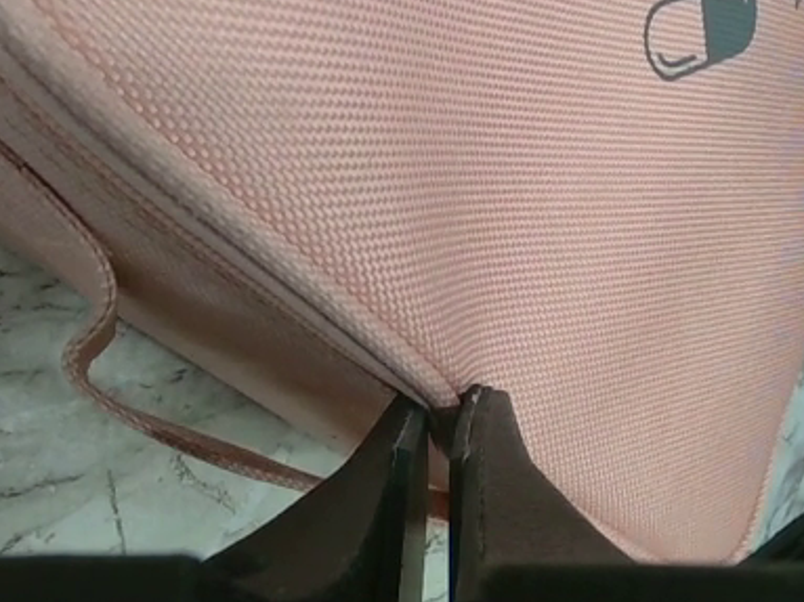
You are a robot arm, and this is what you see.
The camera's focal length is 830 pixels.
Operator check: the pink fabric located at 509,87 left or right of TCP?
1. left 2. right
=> 2.
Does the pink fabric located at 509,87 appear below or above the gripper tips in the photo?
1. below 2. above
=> 2.
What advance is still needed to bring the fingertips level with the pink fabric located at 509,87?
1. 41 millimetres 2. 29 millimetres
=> 1.
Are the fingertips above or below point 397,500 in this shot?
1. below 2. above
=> 2.
